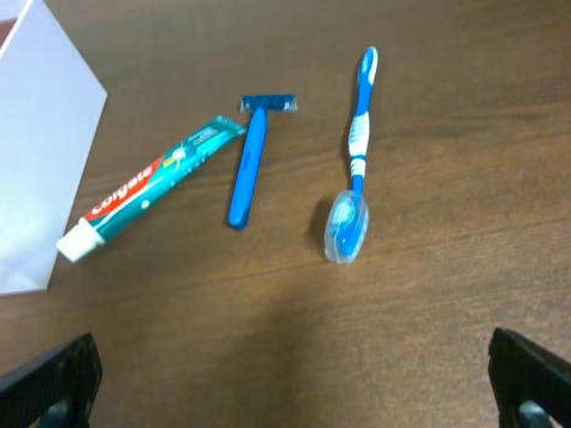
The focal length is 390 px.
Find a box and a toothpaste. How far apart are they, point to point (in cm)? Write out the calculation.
Box: at (6, 93), depth ≈ 23.0 cm
Toothpaste: at (125, 203), depth ≈ 24.7 cm
Offset across the image ≈ 9.3 cm
Depth offset = 24.7 - 23.0 = 1.7 cm
Straight-line distance = √(offset across the image² + depth offset²) = √(9.3² + 1.7²) = 9.5 cm
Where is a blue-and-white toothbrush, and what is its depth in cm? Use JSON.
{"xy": [344, 230], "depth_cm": 20.7}
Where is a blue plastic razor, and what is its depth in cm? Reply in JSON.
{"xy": [281, 101], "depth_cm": 29.0}
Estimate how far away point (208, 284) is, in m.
0.224
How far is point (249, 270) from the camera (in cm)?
22.5
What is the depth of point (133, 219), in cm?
25.2
